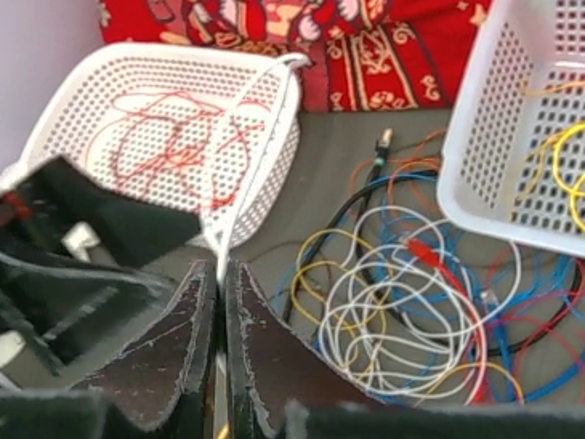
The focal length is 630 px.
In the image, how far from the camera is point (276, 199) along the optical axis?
0.731 metres

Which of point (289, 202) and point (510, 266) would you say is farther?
point (289, 202)

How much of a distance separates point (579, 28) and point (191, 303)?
2.034ft

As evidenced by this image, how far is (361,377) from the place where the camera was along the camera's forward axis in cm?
60.3

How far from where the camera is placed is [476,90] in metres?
0.577

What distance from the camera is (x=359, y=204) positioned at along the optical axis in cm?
69.0

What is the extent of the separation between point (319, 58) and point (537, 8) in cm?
23.3

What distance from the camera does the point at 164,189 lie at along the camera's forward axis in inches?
30.93

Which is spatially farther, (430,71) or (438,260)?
(430,71)

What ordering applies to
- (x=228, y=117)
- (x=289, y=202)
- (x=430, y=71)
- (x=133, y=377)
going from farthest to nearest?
1. (x=228, y=117)
2. (x=289, y=202)
3. (x=430, y=71)
4. (x=133, y=377)

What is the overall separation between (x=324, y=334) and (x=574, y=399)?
0.733 feet

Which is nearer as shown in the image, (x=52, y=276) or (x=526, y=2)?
(x=52, y=276)

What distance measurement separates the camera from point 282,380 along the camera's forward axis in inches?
3.16

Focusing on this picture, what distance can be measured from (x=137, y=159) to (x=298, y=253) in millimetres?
280

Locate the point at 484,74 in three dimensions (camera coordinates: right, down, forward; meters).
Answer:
(0.175, -0.133, 0.583)

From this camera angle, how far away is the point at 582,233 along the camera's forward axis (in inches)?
23.28

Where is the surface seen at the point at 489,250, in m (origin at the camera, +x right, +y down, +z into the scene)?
(0.188, 0.029, 0.622)

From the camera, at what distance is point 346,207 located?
689mm

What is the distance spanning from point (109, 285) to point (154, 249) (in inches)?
3.59

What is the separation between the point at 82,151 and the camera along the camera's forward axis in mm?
851

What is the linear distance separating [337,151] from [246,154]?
11.4cm

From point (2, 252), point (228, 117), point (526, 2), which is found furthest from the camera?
point (228, 117)

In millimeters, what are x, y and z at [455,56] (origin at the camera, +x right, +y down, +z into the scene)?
(166, -167, 649)
